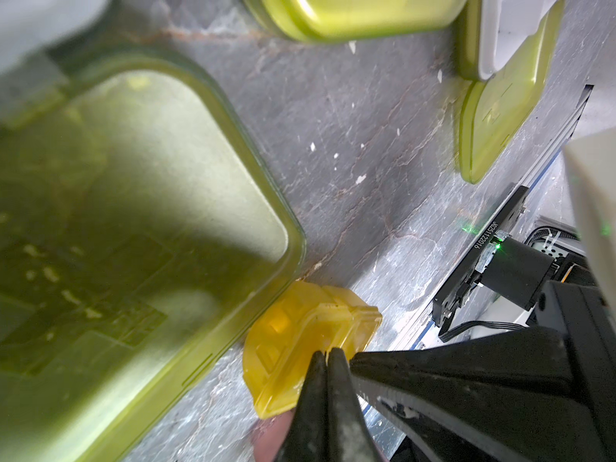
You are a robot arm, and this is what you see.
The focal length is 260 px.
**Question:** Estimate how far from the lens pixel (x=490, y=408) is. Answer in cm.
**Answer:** About 7.4 cm

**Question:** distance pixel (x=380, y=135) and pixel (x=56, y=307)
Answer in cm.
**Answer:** About 10.8 cm

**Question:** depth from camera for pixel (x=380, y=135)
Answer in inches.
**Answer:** About 4.1 in

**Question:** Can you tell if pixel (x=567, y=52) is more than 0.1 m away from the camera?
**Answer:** Yep

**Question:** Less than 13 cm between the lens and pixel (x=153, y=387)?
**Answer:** Yep

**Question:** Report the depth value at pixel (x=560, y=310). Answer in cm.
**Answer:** About 8.7 cm

